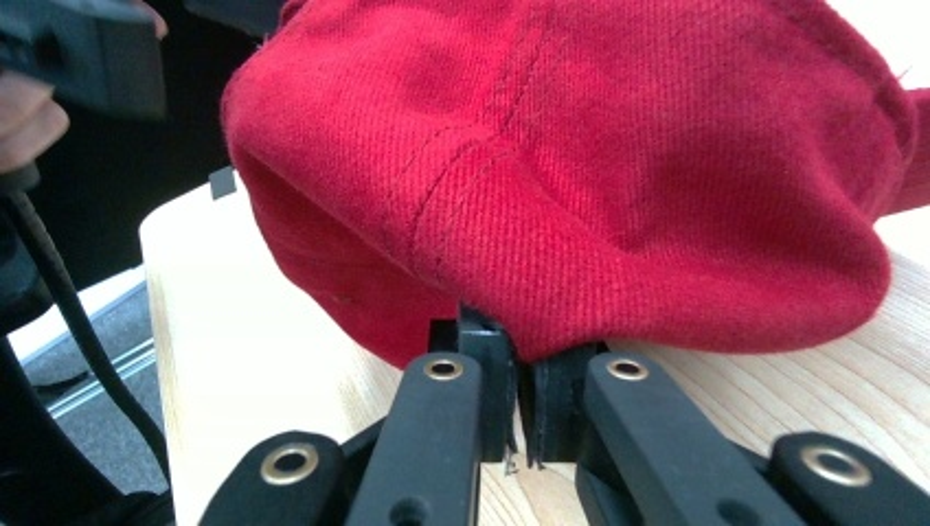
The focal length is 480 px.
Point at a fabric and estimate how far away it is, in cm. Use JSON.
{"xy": [606, 169], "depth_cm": 9.0}
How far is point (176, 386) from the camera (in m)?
0.25
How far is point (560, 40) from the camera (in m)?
0.09
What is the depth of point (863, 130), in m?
0.09
